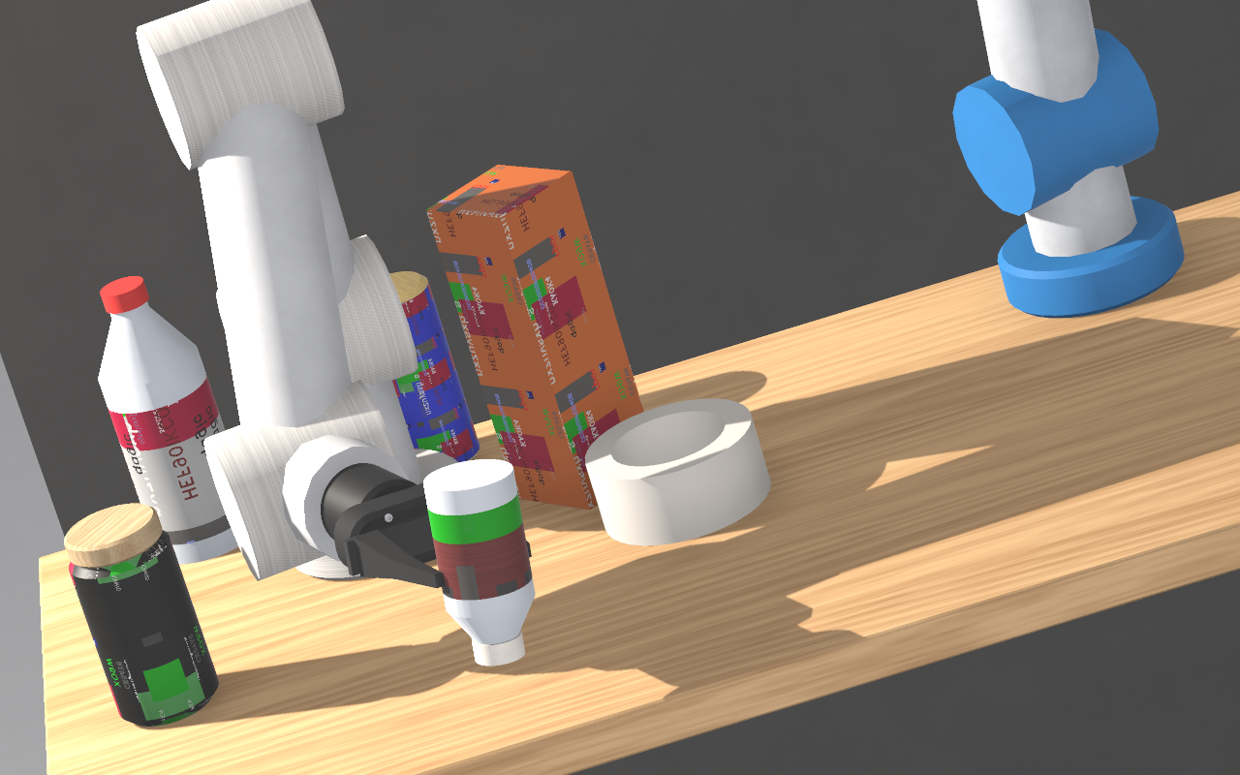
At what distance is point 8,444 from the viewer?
5830 millimetres

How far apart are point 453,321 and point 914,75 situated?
387 millimetres

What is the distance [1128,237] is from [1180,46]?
0.427 m

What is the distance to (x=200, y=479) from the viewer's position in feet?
11.533

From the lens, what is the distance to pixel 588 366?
342.2 centimetres

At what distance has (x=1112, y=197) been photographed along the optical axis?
11.493 ft

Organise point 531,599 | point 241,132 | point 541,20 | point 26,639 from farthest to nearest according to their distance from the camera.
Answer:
point 26,639, point 541,20, point 241,132, point 531,599

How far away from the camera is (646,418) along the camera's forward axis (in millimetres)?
3423

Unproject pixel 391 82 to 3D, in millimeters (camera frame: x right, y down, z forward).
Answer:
(-167, -222, 3842)

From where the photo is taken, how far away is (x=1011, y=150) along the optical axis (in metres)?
3.468

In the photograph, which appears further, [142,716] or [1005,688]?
[1005,688]

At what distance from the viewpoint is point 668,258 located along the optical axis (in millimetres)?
3916

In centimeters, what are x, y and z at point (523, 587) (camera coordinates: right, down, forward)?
(-5.6, 11.7, 307.0)

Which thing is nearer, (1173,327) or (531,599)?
(531,599)

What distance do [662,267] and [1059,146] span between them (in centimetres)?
53.1

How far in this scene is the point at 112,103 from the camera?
12.539 feet

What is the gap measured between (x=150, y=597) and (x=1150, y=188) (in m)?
0.997
